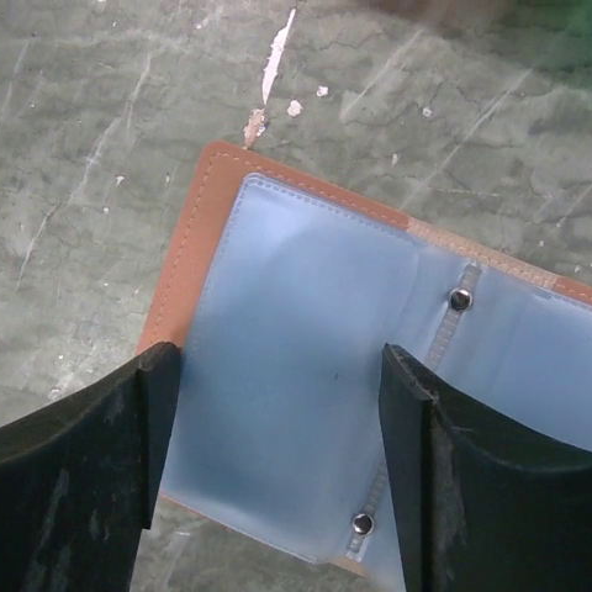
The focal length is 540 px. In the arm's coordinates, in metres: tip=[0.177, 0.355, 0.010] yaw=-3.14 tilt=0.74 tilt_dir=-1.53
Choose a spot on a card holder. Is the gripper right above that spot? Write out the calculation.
Card holder: pixel (329, 280)
Going straight down, the gripper lands at: (278, 358)
Gap right in the image ≈ 0.014 m
Gap up in the image ≈ 0.023 m
Image right, in the arm's axes = (cos(yaw), sin(yaw)) = (cos(-3.14), sin(-3.14)) = (-1.000, -0.002)
Image up, in the arm's axes = (-sin(yaw), cos(yaw)) = (0.002, -1.000)
Move = gap right · image right + gap up · image up = 0.014 · (-1.000, -0.002) + 0.023 · (0.002, -1.000) = (-0.014, -0.023) m
Goal = tip + move = (0.177, 0.355) + (-0.014, -0.023) = (0.163, 0.332) m
Distance to move = √((-0.014)² + (-0.023)²) = 0.027 m
Lined up (within 0.02 m)? 0.027 ≥ 0.02, so no
